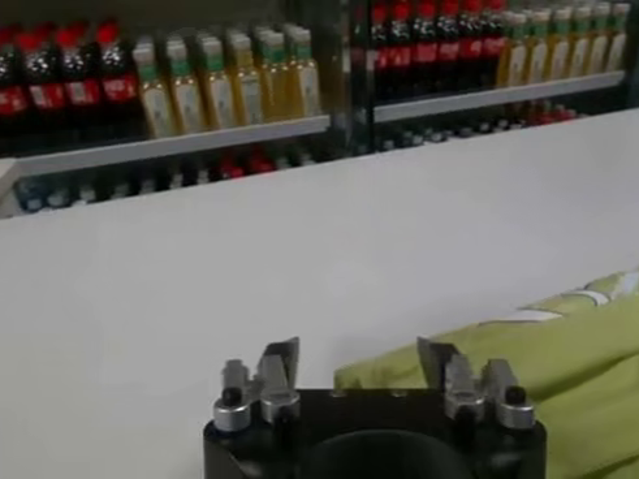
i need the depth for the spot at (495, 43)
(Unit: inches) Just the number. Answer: 45.8
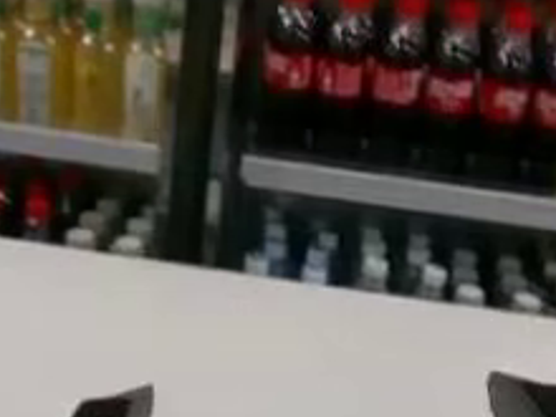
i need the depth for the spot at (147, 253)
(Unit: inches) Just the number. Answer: 47.1
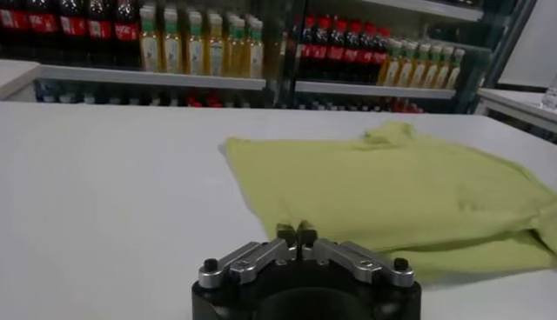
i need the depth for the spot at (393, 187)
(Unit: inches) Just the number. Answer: 16.3
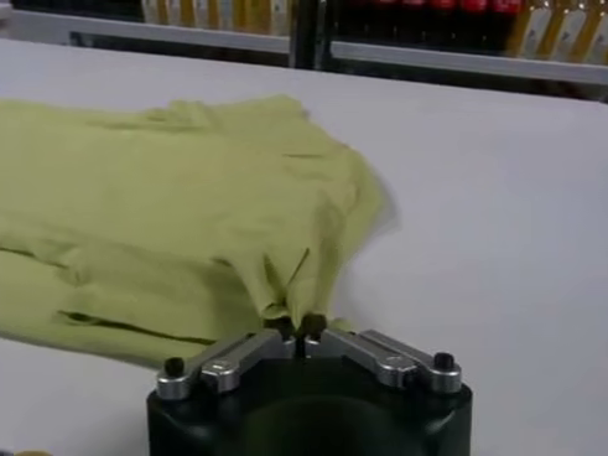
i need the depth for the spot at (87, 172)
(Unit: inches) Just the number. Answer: 14.1
